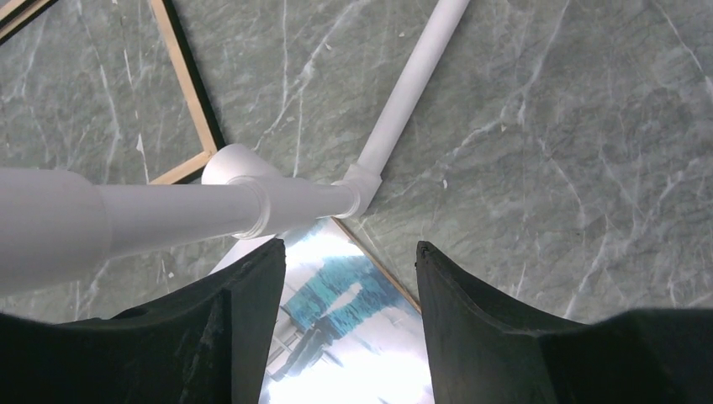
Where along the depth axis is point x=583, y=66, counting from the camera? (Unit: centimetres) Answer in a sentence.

The camera sees point x=583, y=66 at a depth of 31.5 centimetres.

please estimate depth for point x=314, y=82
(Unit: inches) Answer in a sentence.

Point x=314, y=82 appears at a camera distance of 15.0 inches.

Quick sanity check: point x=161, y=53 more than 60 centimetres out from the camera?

No

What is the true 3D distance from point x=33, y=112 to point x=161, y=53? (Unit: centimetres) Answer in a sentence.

distance from point x=33, y=112 to point x=161, y=53 is roughly 22.2 centimetres

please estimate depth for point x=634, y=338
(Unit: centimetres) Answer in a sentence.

The estimated depth of point x=634, y=338 from the camera is 3.3 centimetres.

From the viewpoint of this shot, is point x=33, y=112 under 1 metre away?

Yes

